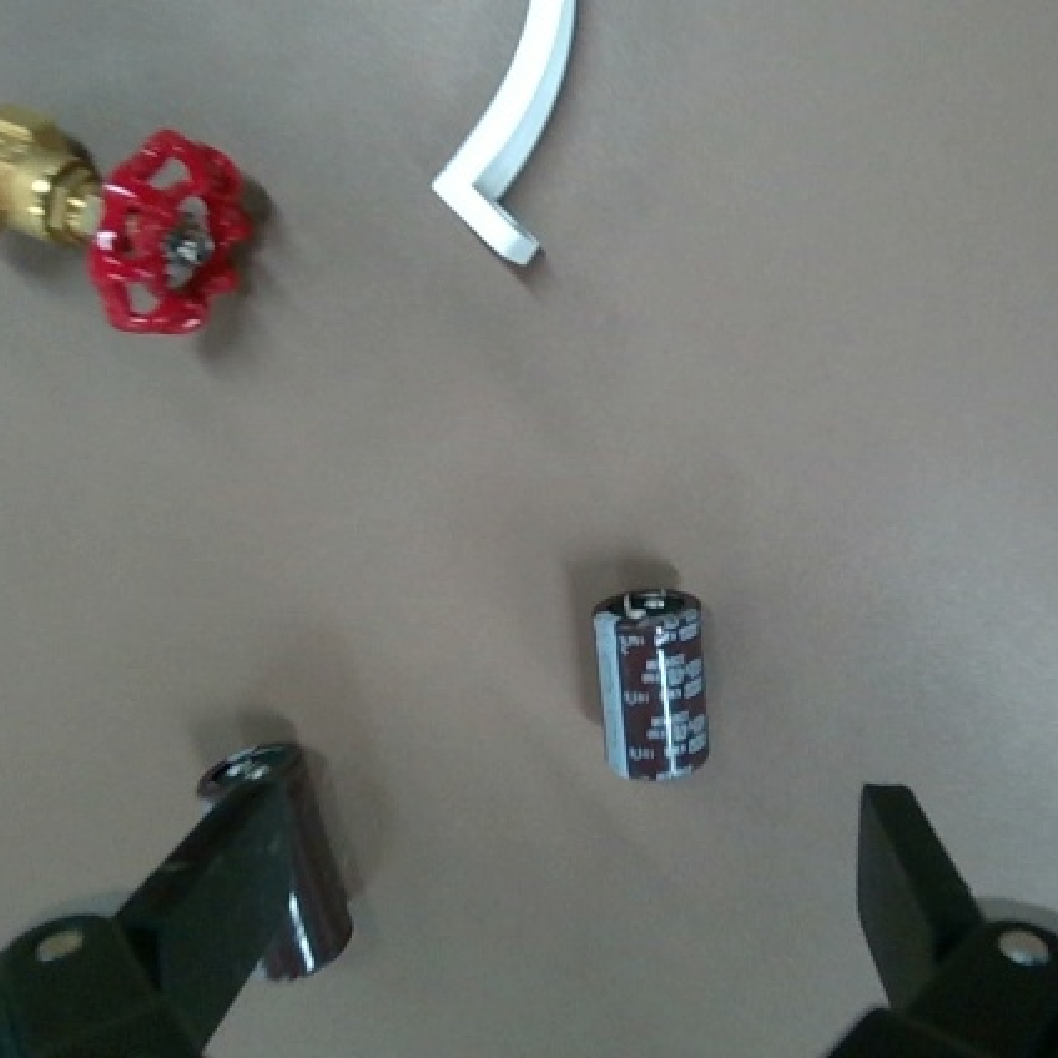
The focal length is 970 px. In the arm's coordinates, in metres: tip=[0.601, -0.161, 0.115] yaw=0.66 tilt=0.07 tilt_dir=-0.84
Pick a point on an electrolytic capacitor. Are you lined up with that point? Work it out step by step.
Electrolytic capacitor: pixel (645, 632)
Going straight down, the gripper lands at: (594, 640)
Offset right in the picture ≈ 0.014 m
Offset up in the picture ≈ 0.005 m
Picture right, in the arm's axes = (cos(yaw), sin(yaw)) = (cos(0.66), sin(0.66)) = (0.790, 0.613)
Picture up, in the arm's axes = (-sin(yaw), cos(yaw)) = (-0.613, 0.790)
Move = offset right × picture right + offset up × picture up = 0.014 × (0.790, 0.613) + 0.005 × (-0.613, 0.790) = (0.008, 0.013) m
Target = tip + move = (0.601, -0.161) + (0.008, 0.013) = (0.609, -0.148) m
Distance to move = √(0.008² + 0.013²) = 0.015 m
Lined up (within 0.02 m)? 0.015 < 0.02, so yes
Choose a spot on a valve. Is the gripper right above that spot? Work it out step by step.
Valve: pixel (163, 223)
Going straight down, the gripper lands at: (594, 640)
Offset right in the picture ≈ -0.098 m
Offset up in the picture ≈ 0.112 m
Picture right, in the arm's axes = (cos(yaw), sin(yaw)) = (cos(0.66), sin(0.66)) = (0.790, 0.613)
Picture up, in the arm's axes = (-sin(yaw), cos(yaw)) = (-0.613, 0.790)
Move = offset right × picture right + offset up × picture up = -0.098 × (0.790, 0.613) + 0.112 × (-0.613, 0.790) = (-0.146, 0.028) m
Target = tip + move = (0.601, -0.161) + (-0.146, 0.028) = (0.455, -0.133) m
Distance to move = √((-0.146)² + 0.028²) = 0.149 m
Lined up (within 0.02 m)? 0.149 ≥ 0.02, so no
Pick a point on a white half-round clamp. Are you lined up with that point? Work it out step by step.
White half-round clamp: pixel (507, 133)
Going straight down, the gripper lands at: (594, 640)
Offset right in the picture ≈ -0.018 m
Offset up in the picture ≈ 0.133 m
Picture right, in the arm's axes = (cos(yaw), sin(yaw)) = (cos(0.66), sin(0.66)) = (0.790, 0.613)
Picture up, in the arm's axes = (-sin(yaw), cos(yaw)) = (-0.613, 0.790)
Move = offset right × picture right + offset up × picture up = -0.018 × (0.790, 0.613) + 0.133 × (-0.613, 0.790) = (-0.096, 0.094) m
Target = tip + move = (0.601, -0.161) + (-0.096, 0.094) = (0.505, -0.067) m
Distance to move = √((-0.096)² + 0.094²) = 0.134 m
Lined up (within 0.02 m)? 0.134 ≥ 0.02, so no
